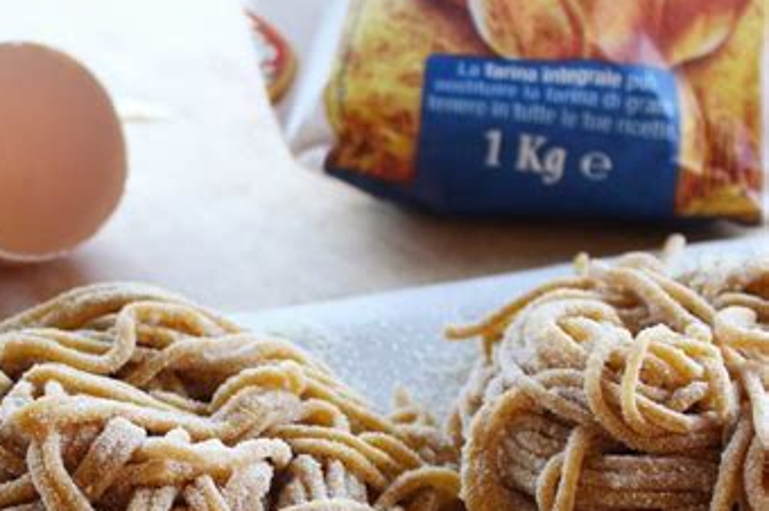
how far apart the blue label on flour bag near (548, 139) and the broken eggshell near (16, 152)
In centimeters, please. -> 11.0 centimetres
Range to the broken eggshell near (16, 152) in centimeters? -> 52.8 centimetres
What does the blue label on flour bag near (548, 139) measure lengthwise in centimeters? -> 5.3 centimetres
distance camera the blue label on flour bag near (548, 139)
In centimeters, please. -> 54.4 centimetres
